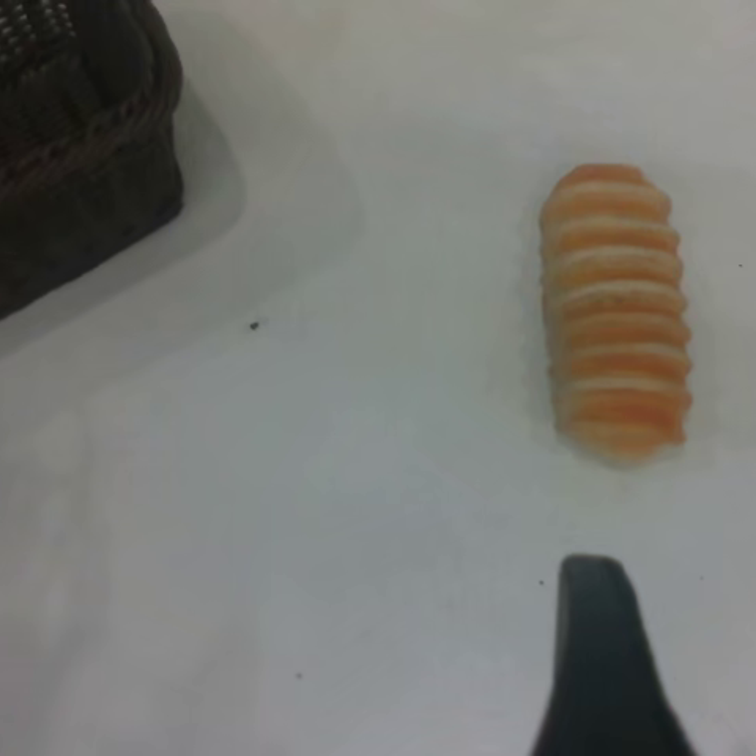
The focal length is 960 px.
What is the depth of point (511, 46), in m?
0.55
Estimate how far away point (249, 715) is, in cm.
41.2
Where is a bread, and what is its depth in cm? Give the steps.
Position in the image: (613, 307)
Opposite edges: (543, 321), (686, 306)
Size in pixels = sqrt((686 - 543)^2 + (321 - 306)^2) = 144 px
Physical size ≈ 6.4 cm
Depth = focal length * physical size / size in pixels = 960 * 6.4 / 144 = 42.7 cm
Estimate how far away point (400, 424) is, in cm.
45.9
